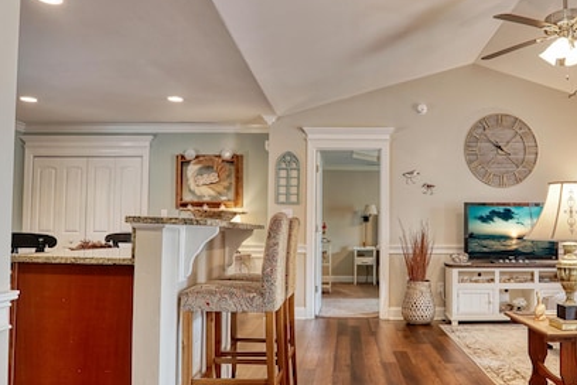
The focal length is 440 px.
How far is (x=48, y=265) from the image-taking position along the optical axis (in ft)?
7.04

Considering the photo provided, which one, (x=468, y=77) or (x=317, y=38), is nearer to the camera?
(x=317, y=38)

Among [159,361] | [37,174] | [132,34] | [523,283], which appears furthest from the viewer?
[37,174]

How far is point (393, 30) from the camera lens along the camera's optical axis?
12.2 ft

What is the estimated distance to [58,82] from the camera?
461 centimetres

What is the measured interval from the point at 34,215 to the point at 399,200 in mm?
4853

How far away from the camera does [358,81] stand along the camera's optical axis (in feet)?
15.8

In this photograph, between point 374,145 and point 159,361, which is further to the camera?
point 374,145

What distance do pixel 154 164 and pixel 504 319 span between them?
484cm

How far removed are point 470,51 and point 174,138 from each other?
12.9 ft

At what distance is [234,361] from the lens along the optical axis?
251 cm

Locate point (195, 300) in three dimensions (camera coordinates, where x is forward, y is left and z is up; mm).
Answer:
(2193, 435, -526)

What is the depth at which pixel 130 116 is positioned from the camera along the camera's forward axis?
594cm

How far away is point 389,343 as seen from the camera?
3894mm

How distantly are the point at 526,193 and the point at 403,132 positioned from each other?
5.41ft

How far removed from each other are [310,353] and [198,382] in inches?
64.2

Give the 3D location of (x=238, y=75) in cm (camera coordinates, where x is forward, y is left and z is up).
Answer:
(408, 42, 103)

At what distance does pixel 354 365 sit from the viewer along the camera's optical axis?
3.26 metres

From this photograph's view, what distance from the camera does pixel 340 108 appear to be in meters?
5.28

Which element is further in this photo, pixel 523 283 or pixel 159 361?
pixel 523 283

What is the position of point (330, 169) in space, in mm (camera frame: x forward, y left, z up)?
(8676, -851, 451)

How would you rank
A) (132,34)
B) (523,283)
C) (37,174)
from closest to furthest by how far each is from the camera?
1. (132,34)
2. (523,283)
3. (37,174)

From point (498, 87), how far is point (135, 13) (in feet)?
13.4
